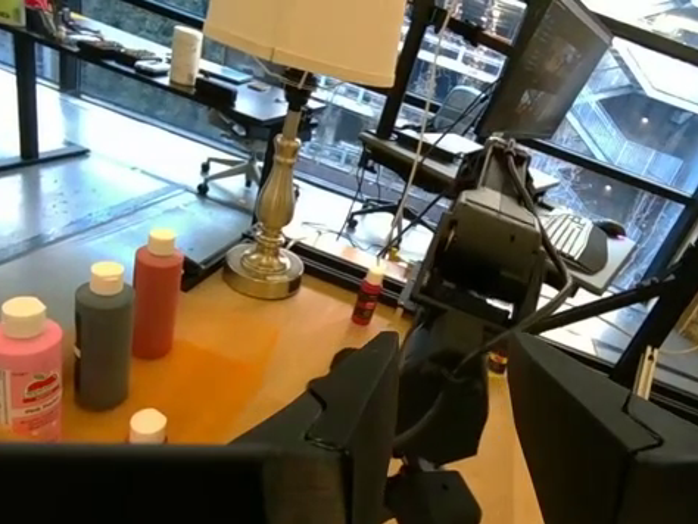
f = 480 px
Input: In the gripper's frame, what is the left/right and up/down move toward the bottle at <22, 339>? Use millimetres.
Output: 315 mm left and 123 mm down
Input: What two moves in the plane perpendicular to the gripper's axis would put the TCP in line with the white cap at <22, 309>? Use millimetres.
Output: 312 mm left and 100 mm down
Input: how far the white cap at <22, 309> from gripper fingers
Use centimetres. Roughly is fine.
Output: 40 cm
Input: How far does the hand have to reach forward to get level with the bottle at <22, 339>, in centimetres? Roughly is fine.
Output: 23 cm
